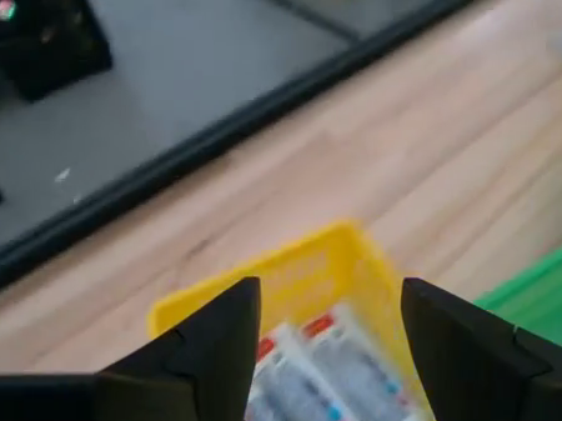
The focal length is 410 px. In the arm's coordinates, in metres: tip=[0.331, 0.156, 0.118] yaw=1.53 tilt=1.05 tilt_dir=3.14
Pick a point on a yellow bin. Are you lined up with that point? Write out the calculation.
Yellow bin: at (306, 270)
Where the gripper would land if lowered straight down: (335, 413)
Gap right in the picture ≈ -0.011 m
Gap up in the picture ≈ 0.069 m
Picture right, in the arm's axes = (cos(yaw), sin(yaw)) = (cos(1.53), sin(1.53)) = (0.041, 0.999)
Picture up, in the arm's axes = (-sin(yaw), cos(yaw)) = (-0.999, 0.041)
Move = gap right * picture right + gap up * picture up = -0.011 * (0.041, 0.999) + 0.069 * (-0.999, 0.041) = (-0.069, -0.008) m
Goal = tip + move = (0.331, 0.156) + (-0.069, -0.008) = (0.262, 0.148) m
Distance to move = sqrt((-0.069)^2 + (-0.008)^2) = 0.069 m
Lined up (within 0.02 m)? 0.069 >= 0.02, so no
